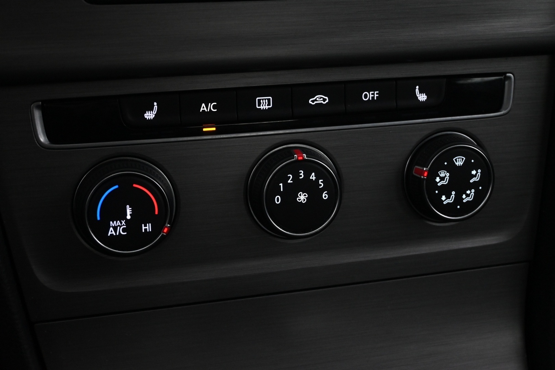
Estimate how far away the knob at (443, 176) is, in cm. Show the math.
Edges: (447, 131), (447, 221)
Actual size ≈ 3.9 cm
Size in pixels = 221 − 131 = 90 px
Focal length ≈ 780 px
Depth = focal length × actual size ÷ size in pixels = 780 × 3.9 ÷ 90 = 33.8 cm
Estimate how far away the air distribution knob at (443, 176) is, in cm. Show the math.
Edges: (447, 131), (447, 221)
Actual size ≈ 3.9 cm
Size in pixels = 221 − 131 = 90 px
Depth = focal length × actual size ÷ size in pixels = 780 × 3.9 ÷ 90 = 33.8 cm
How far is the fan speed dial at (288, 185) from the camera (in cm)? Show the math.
Edges: (293, 144), (293, 238)
Actual size ≈ 3.9 cm
Size in pixels = 238 − 144 = 94 px
Depth = focal length × actual size ÷ size in pixels = 780 × 3.9 ÷ 94 = 32.4 cm
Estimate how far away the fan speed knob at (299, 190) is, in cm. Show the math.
Edges: (294, 143), (294, 238)
Actual size ≈ 3.9 cm
Size in pixels = 238 − 143 = 95 px
Depth = focal length × actual size ÷ size in pixels = 780 × 3.9 ÷ 95 = 32.0 cm
